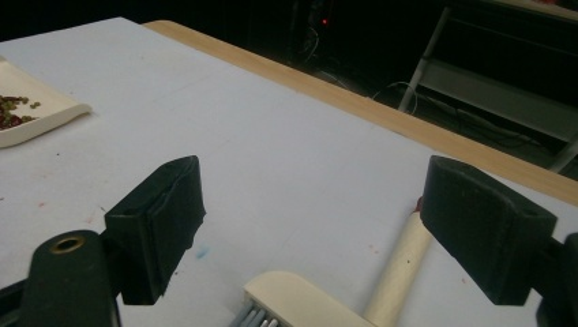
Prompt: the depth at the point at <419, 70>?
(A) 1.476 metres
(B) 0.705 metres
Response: A

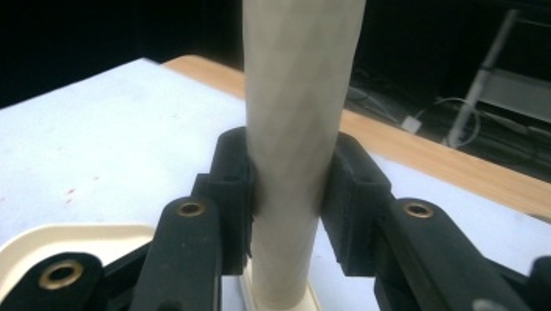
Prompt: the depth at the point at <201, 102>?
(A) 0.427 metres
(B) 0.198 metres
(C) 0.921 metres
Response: A

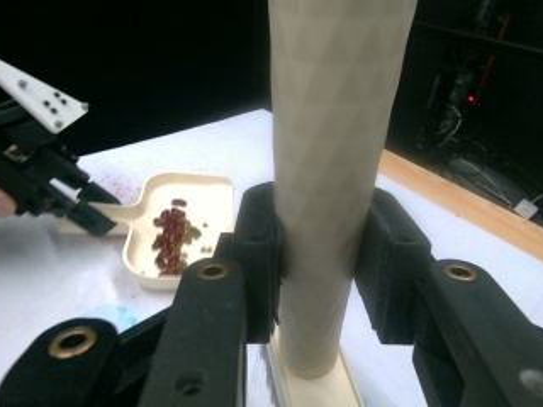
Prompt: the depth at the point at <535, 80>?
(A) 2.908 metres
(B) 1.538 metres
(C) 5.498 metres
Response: B

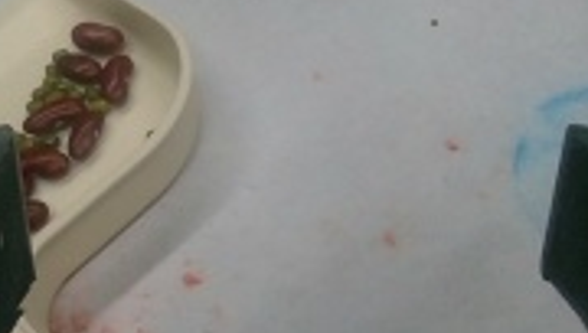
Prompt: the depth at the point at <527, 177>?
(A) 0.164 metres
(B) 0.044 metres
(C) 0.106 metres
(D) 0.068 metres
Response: A

